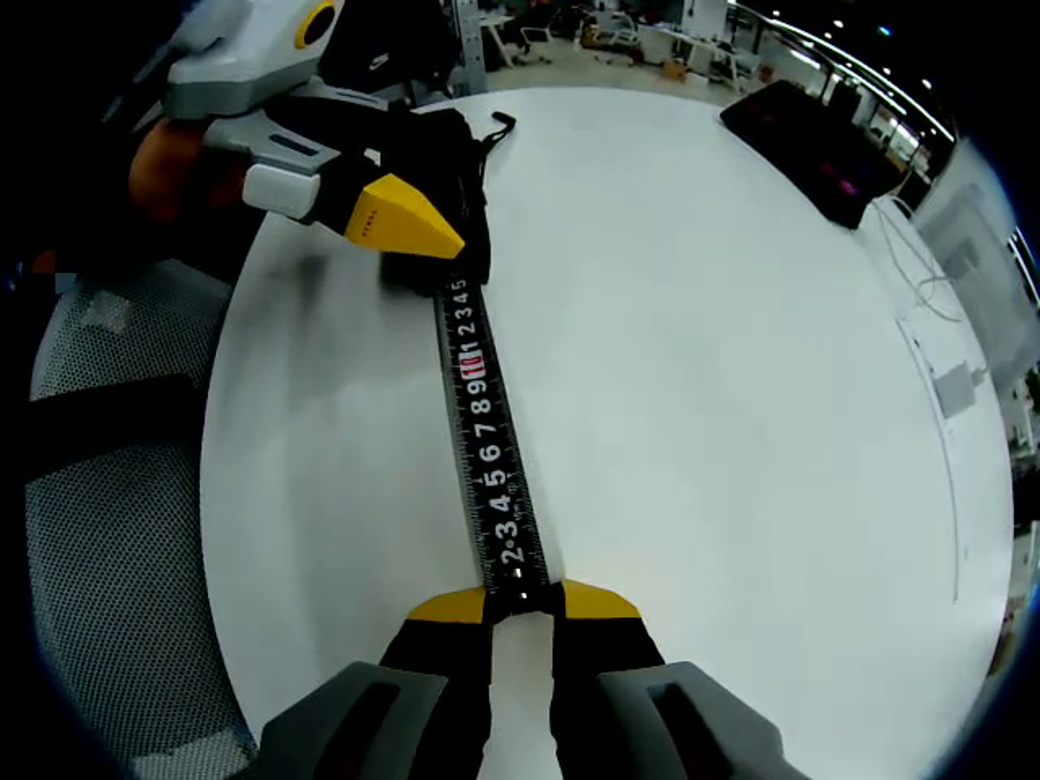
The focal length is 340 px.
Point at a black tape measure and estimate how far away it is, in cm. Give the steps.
Location: (504, 528)
Edge pixels: (457, 453), (516, 440)
Apparent size = sqrt((516 - 457)^2 + (453 - 440)^2) = 60 px
Real size: about 2.2 cm
Depth = focal length * real size / apparent size = 340 * 2.2 / 60 = 12.5 cm
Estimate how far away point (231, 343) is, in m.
0.189
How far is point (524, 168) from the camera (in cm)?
21.7
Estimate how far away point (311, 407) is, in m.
0.162
